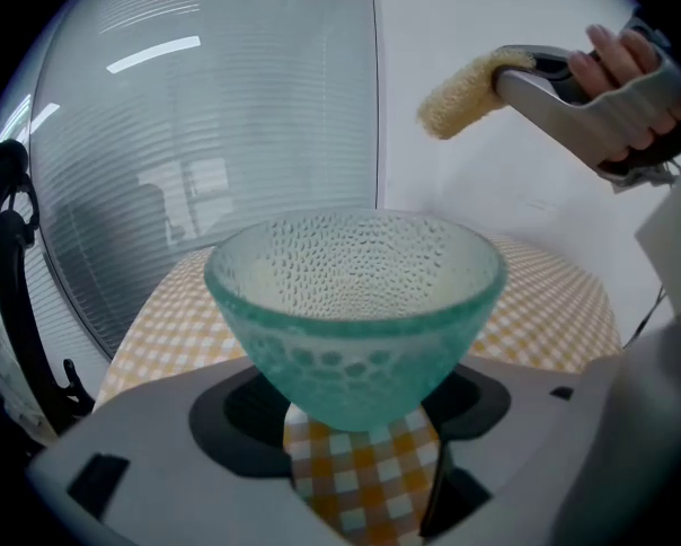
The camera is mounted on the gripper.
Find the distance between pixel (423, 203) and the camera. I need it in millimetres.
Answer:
Around 569 millimetres
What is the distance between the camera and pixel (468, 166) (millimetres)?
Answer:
Around 401 millimetres
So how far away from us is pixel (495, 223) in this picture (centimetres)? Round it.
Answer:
Around 39 centimetres
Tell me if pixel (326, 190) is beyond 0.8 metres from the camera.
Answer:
No
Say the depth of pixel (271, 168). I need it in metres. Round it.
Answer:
Around 0.36 metres
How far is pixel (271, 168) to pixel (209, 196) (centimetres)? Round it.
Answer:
Around 16 centimetres
